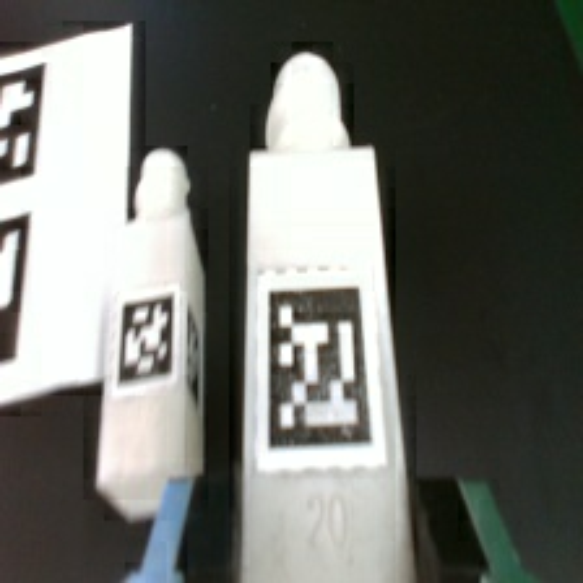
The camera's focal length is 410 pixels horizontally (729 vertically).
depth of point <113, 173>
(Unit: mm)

217 mm

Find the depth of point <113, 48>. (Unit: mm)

243 mm

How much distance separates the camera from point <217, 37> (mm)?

243 mm

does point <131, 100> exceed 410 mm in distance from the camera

no

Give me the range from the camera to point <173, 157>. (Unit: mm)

191 mm

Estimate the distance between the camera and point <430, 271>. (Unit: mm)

195 mm

